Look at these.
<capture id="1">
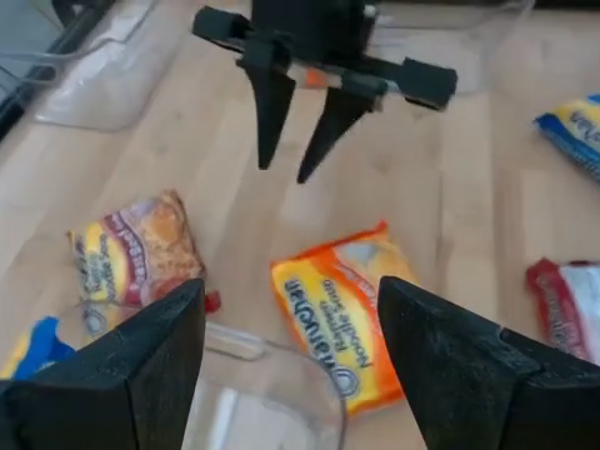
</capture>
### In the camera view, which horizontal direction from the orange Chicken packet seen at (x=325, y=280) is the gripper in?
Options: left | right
left

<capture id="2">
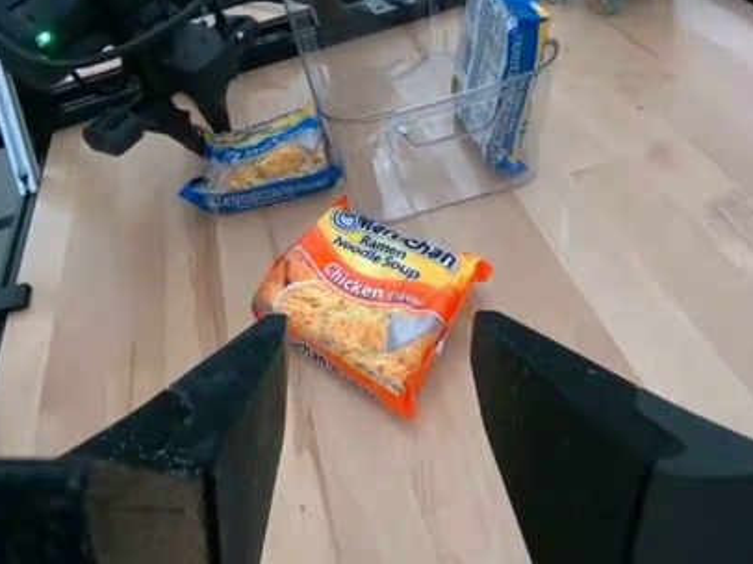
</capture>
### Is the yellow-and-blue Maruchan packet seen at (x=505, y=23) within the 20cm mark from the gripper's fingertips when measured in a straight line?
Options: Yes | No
No

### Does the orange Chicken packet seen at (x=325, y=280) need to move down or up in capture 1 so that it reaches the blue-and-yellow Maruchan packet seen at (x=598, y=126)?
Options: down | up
up

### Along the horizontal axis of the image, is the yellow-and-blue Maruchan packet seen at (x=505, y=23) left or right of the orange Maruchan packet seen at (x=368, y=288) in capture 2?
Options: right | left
right

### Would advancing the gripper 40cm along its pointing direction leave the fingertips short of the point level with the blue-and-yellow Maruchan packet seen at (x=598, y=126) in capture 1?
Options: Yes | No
No

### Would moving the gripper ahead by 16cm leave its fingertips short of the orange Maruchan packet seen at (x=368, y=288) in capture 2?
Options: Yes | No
Yes

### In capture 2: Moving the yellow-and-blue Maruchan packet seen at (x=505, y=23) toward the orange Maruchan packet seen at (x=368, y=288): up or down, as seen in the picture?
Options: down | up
down

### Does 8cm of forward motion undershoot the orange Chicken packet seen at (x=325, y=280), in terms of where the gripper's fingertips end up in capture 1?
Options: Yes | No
Yes

